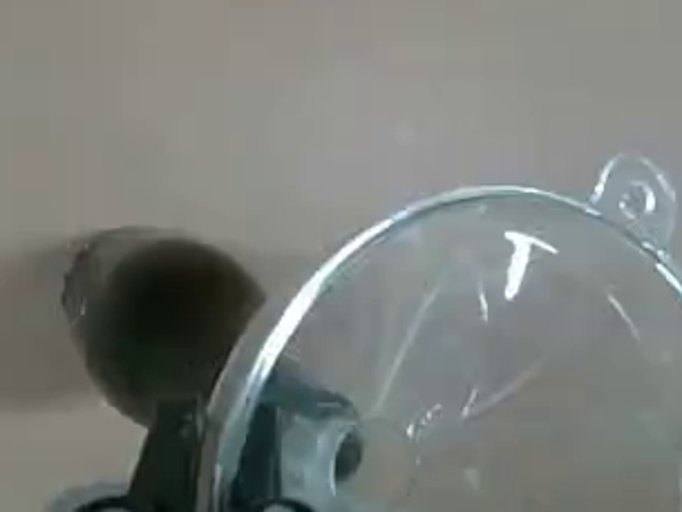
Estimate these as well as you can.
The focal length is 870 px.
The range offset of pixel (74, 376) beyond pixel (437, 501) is 289 mm.
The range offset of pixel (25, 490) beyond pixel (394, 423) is 290 mm.
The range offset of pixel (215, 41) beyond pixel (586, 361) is 317 mm.
